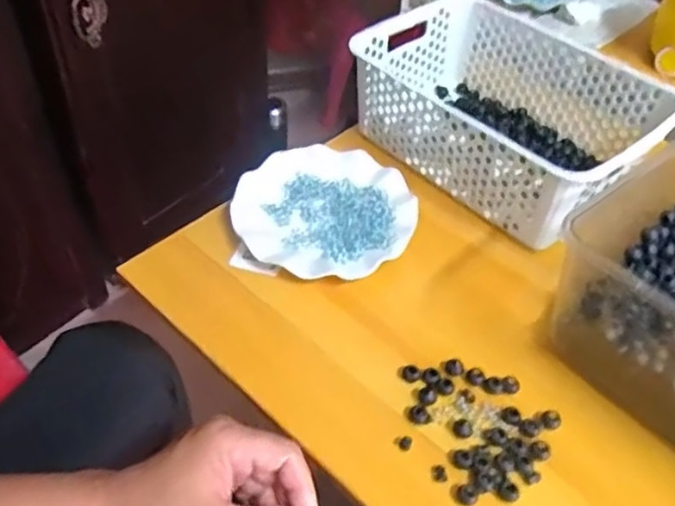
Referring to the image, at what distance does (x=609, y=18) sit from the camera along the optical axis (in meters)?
0.995

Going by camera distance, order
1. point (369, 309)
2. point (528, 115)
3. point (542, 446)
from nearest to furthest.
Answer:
point (542, 446) → point (369, 309) → point (528, 115)

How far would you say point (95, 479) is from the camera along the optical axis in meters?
0.398

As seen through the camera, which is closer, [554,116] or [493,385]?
[493,385]

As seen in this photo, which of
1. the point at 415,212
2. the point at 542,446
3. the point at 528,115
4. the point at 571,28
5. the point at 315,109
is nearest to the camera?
the point at 542,446

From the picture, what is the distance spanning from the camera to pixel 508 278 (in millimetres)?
650

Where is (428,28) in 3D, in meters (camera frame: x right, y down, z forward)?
(0.108, -0.267, 0.788)

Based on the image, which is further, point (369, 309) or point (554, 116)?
point (554, 116)

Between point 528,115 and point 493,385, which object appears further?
point 528,115

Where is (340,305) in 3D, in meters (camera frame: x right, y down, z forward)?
(0.003, 0.048, 0.598)

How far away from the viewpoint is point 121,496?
38.3 centimetres

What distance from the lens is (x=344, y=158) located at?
71.8 centimetres

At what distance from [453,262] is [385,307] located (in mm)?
99

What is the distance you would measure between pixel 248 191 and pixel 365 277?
16.3 cm

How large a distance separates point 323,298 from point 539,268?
22.4 centimetres

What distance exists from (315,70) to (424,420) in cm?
124.3

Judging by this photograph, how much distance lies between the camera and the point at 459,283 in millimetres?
636

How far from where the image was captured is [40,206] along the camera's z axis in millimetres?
1015

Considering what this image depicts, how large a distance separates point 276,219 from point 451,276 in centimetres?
18.4

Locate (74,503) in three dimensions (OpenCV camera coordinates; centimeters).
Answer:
(-15.7, 15.0, 38.2)

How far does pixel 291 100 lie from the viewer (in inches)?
65.54

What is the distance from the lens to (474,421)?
1.731 feet

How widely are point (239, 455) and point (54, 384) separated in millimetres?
240
